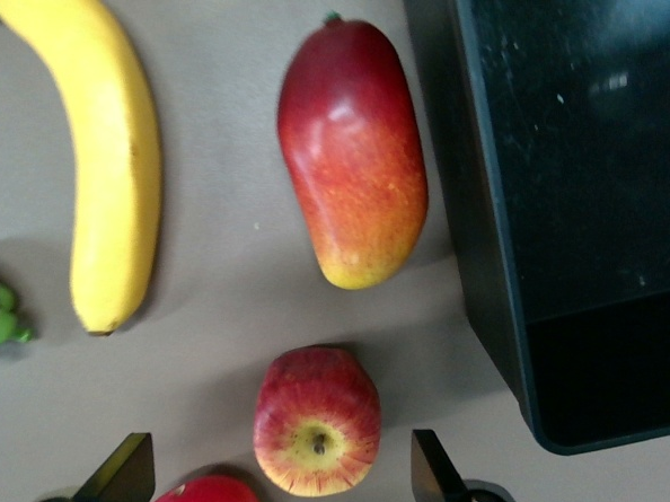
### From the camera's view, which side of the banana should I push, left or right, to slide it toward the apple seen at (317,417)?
left

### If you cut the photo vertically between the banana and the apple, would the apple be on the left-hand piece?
no

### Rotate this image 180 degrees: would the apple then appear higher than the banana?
yes

